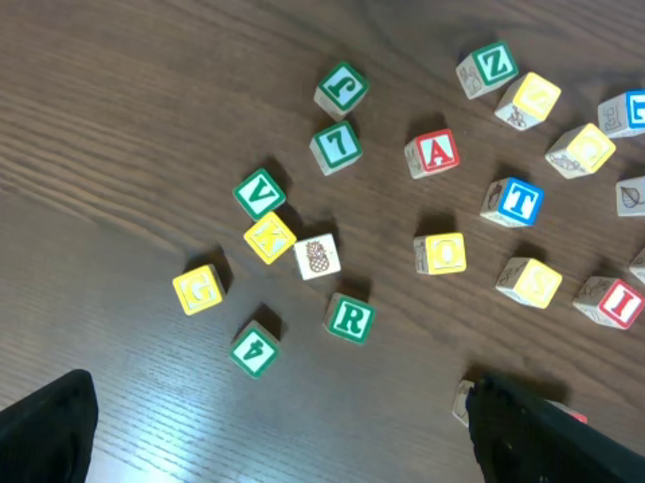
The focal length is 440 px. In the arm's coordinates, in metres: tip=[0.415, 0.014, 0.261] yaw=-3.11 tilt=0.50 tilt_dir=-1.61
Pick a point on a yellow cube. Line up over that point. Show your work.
Yellow cube: at (270, 236)
Going straight down, the gripper lands at: (262, 297)
Error right in the picture ≈ 0.006 m
Error up in the picture ≈ 0.050 m
Picture right, in the arm's axes = (cos(yaw), sin(yaw)) = (cos(-3.11), sin(-3.11)) = (-1.000, -0.032)
Picture up, in the arm's axes = (-sin(yaw), cos(yaw)) = (0.032, -1.000)
Move = error right × picture right + error up × picture up = 0.006 × (-1.000, -0.032) + 0.050 × (0.032, -1.000) = (-0.004, -0.050) m
New position = tip + move = (0.415, 0.014) + (-0.004, -0.050) = (0.411, -0.036) m
Distance to move = √((-0.004)² + (-0.050)²) = 0.050 m
Already lined up (within 0.02 m)? 0.050 ≥ 0.02, so no
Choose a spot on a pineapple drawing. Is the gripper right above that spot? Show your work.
Pineapple drawing: at (316, 252)
Going straight down, the gripper lands at: (262, 297)
Error right in the picture ≈ 0.040 m
Error up in the picture ≈ 0.038 m
Picture right, in the arm's axes = (cos(yaw), sin(yaw)) = (cos(-3.11), sin(-3.11)) = (-1.000, -0.032)
Picture up, in the arm's axes = (-sin(yaw), cos(yaw)) = (0.032, -1.000)
Move = error right × picture right + error up × picture up = 0.040 × (-1.000, -0.032) + 0.038 × (0.032, -1.000) = (-0.039, -0.039) m
New position = tip + move = (0.415, 0.014) + (-0.039, -0.039) = (0.376, -0.025) m
Distance to move = √((-0.039)² + (-0.039)²) = 0.055 m
Lined up (within 0.02 m)? 0.055 ≥ 0.02, so no
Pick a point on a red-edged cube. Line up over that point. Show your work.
Red-edged cube: at (432, 154)
Going straight down, the gripper lands at: (262, 297)
Error right in the picture ≈ 0.129 m
Error up in the picture ≈ 0.115 m
Picture right, in the arm's axes = (cos(yaw), sin(yaw)) = (cos(-3.11), sin(-3.11)) = (-1.000, -0.032)
Picture up, in the arm's axes = (-sin(yaw), cos(yaw)) = (0.032, -1.000)
Move = error right × picture right + error up × picture up = 0.129 × (-1.000, -0.032) + 0.115 × (0.032, -1.000) = (-0.125, -0.119) m
New position = tip + move = (0.415, 0.014) + (-0.125, -0.119) = (0.290, -0.105) m
Distance to move = √((-0.125)² + (-0.119)²) = 0.173 m
Already lined up (within 0.02 m)? 0.173 ≥ 0.02, so no
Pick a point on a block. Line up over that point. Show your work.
Block: at (531, 98)
Going straight down, the gripper lands at: (262, 297)
Error right in the picture ≈ 0.208 m
Error up in the picture ≈ 0.162 m
Picture right, in the arm's axes = (cos(yaw), sin(yaw)) = (cos(-3.11), sin(-3.11)) = (-1.000, -0.032)
Picture up, in the arm's axes = (-sin(yaw), cos(yaw)) = (0.032, -1.000)
Move = error right × picture right + error up × picture up = 0.208 × (-1.000, -0.032) + 0.162 × (0.032, -1.000) = (-0.203, -0.169) m
New position = tip + move = (0.415, 0.014) + (-0.203, -0.169) = (0.212, -0.155) m
Distance to move = √((-0.203)² + (-0.169)²) = 0.264 m
Already lined up (within 0.02 m)? 0.264 ≥ 0.02, so no
